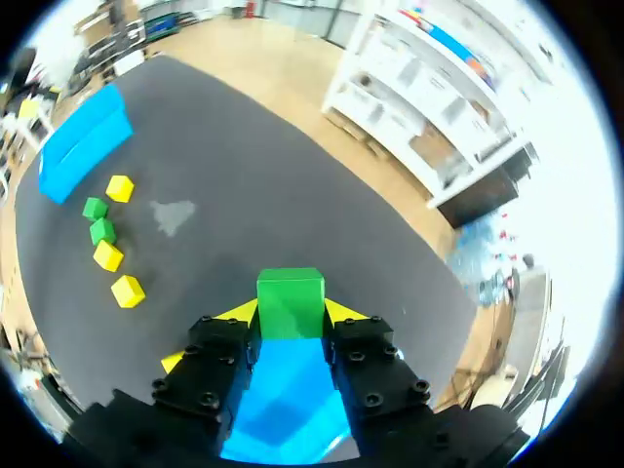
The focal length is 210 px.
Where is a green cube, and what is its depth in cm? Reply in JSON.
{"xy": [291, 292], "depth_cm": 10.4}
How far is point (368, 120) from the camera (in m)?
1.25
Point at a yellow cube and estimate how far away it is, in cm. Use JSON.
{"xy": [127, 290], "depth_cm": 17.3}
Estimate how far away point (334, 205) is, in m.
0.30
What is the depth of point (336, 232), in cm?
28.5
